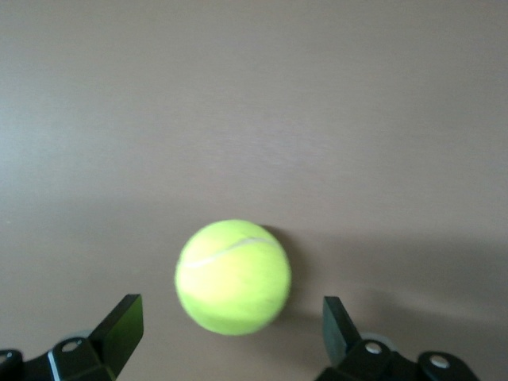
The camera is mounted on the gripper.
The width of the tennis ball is 65 millimetres.
